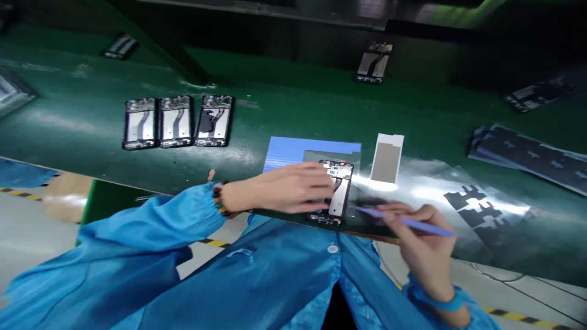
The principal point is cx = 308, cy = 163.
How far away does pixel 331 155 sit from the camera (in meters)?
0.311

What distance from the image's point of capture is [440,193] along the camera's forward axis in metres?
0.293

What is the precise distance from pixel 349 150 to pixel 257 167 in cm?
20.7

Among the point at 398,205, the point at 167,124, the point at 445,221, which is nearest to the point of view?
the point at 445,221

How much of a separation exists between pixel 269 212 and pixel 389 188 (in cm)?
25.3

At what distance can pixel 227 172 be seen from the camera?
311 mm

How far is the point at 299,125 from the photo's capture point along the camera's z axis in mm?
327

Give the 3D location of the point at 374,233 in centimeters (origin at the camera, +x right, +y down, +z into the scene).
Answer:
(13.1, 18.4, 28.4)

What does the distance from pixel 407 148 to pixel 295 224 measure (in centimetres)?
34.1

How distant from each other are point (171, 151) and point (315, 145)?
1.068 ft

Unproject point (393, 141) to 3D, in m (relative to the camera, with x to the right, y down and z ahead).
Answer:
(0.187, -0.065, 0.315)

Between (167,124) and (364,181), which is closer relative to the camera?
(364,181)

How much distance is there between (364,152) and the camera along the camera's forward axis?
0.312 meters

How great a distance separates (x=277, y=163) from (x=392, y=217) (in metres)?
0.240

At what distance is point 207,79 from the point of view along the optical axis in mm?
351

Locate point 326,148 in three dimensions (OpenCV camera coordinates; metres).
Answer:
(0.040, -0.044, 0.315)

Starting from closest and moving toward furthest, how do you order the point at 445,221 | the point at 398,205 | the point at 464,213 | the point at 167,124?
the point at 445,221, the point at 398,205, the point at 464,213, the point at 167,124

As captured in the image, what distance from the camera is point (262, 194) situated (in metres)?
0.198

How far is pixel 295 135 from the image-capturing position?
322 mm

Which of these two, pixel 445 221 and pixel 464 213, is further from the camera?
pixel 464 213

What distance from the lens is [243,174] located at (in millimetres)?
309

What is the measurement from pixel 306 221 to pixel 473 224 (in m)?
0.330

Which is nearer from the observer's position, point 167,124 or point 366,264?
point 366,264
